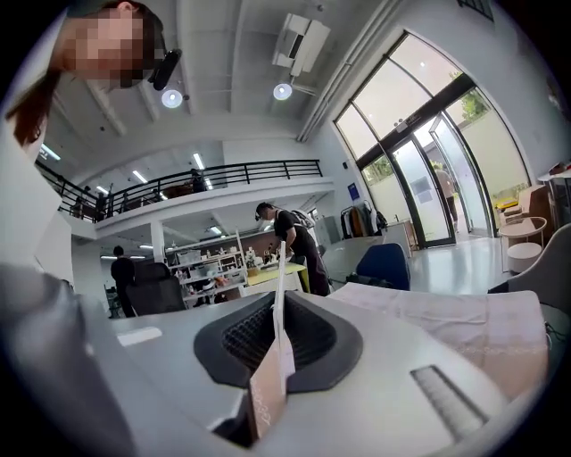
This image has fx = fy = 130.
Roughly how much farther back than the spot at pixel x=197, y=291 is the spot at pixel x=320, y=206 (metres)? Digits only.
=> 2.27
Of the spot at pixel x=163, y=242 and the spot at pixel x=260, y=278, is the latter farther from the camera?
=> no
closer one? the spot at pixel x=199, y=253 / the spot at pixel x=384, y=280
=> spot at pixel x=384, y=280
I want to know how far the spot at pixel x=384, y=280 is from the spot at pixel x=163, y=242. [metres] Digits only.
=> 4.34
